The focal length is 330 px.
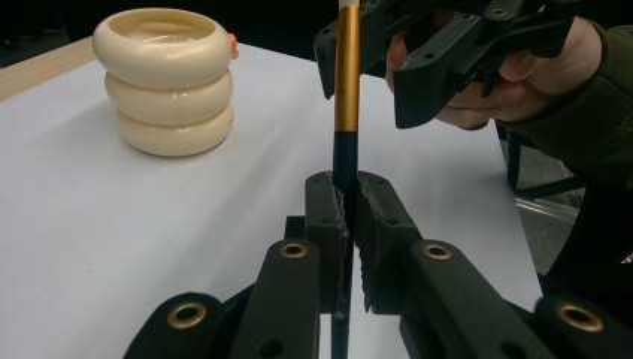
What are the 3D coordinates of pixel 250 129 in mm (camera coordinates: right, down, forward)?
(-69, -52, 335)

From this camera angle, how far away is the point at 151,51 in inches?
8.83

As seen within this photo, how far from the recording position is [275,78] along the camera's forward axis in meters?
0.423

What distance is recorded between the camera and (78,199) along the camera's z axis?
0.240 meters

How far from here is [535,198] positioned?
3.765 ft

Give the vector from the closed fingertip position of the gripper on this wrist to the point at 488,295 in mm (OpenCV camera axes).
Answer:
(15, 9, -68)

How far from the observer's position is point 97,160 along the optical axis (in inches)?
10.65

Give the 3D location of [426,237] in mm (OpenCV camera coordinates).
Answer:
(90, 47, 265)

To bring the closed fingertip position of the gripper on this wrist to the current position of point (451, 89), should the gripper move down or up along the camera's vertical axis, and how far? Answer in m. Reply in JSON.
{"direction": "up", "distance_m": 0.039}

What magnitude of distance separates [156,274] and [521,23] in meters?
0.232

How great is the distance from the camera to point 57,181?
0.816 ft

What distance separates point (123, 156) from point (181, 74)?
0.099 m

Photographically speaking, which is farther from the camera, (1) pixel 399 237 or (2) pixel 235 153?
(2) pixel 235 153

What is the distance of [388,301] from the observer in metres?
0.066

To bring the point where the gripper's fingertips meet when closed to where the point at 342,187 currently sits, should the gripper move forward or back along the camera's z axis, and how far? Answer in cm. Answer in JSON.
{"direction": "back", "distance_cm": 2.5}

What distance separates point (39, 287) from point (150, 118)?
13.4 cm

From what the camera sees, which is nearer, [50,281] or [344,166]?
[344,166]

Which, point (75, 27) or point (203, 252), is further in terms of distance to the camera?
point (75, 27)

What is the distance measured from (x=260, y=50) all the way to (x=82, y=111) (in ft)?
0.832

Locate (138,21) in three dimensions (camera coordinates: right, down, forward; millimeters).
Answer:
(-152, -135, 274)

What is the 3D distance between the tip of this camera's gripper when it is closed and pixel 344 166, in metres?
0.027

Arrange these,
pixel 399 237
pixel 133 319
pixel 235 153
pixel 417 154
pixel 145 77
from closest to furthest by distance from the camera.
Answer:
pixel 399 237 → pixel 133 319 → pixel 145 77 → pixel 235 153 → pixel 417 154

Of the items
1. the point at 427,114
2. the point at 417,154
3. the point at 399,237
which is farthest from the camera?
the point at 417,154

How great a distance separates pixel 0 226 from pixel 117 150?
3.78 inches

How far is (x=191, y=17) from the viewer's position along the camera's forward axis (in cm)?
28.0

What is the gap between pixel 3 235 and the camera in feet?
0.690

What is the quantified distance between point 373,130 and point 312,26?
275 millimetres
